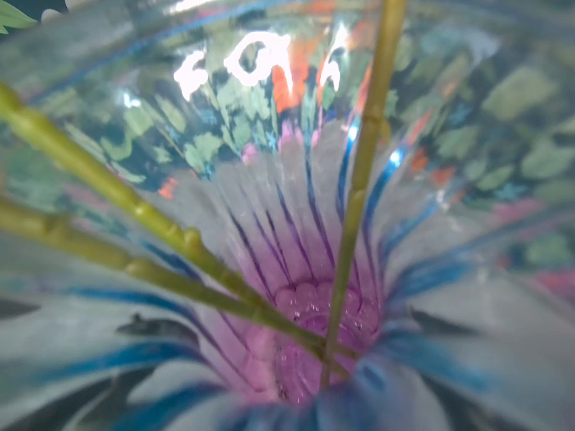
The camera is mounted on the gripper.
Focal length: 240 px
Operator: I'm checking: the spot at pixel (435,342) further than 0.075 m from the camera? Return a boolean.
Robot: True
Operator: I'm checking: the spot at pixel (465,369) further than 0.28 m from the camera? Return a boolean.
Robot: False
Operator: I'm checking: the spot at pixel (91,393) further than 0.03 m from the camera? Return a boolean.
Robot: True
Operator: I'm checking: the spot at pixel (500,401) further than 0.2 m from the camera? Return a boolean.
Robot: False
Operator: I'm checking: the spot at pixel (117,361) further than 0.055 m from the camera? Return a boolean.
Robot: True
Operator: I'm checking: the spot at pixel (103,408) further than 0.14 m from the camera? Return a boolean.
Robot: False
